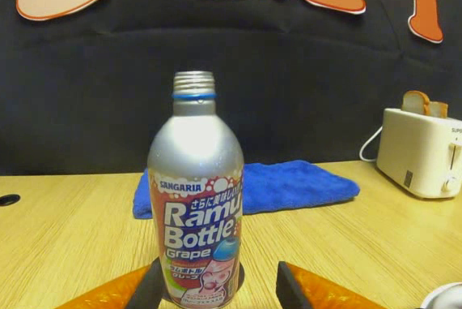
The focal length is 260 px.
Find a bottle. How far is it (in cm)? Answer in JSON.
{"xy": [197, 163], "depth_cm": 13.5}
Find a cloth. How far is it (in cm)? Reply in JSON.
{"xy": [286, 186], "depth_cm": 37.9}
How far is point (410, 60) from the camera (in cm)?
45.5
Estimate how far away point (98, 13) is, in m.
0.373
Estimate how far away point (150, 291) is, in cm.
12.3
